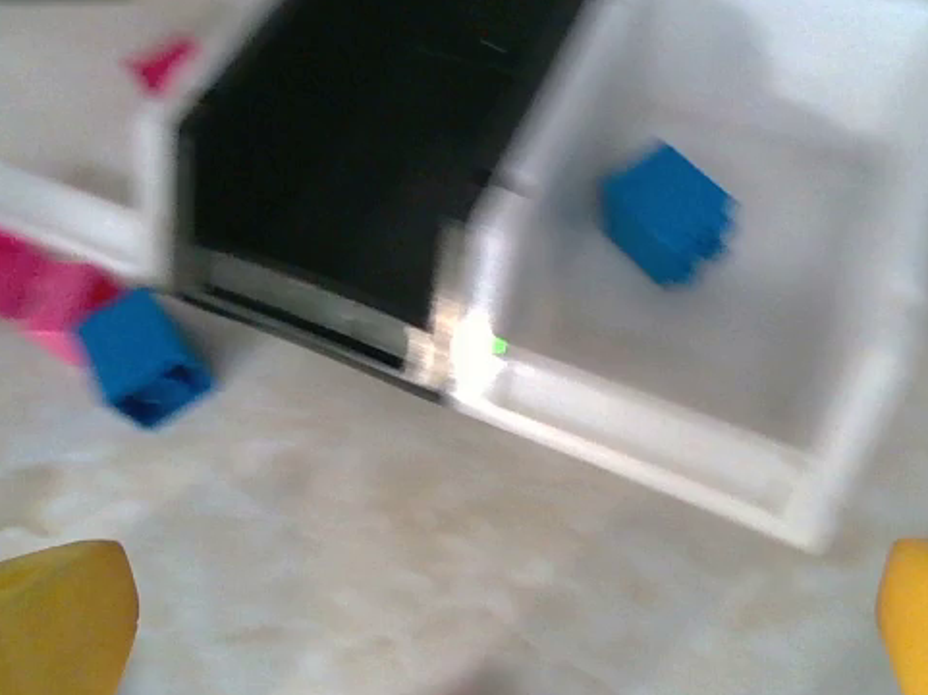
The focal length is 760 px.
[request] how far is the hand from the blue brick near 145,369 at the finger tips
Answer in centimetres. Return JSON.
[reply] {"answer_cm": 21.7}
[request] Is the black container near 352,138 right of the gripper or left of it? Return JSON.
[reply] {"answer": "left"}
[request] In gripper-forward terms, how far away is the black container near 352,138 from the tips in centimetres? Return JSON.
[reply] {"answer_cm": 27.6}
